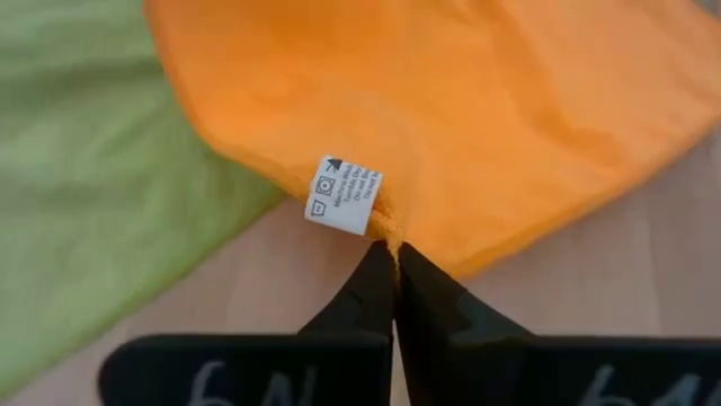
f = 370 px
Prompt: Quick one: depth of the spot at pixel (558, 142)?
Response: ~22.6 cm

Prompt: What's the camera's distance to the spot at pixel (283, 299)?
Response: ~19.3 cm

Prompt: Checking: how far is the spot at pixel (366, 328) from my camera right now?
Response: ~6.1 cm

Prompt: How much distance separates the camera from the spot at pixel (659, 161)?
Response: ~22.1 cm

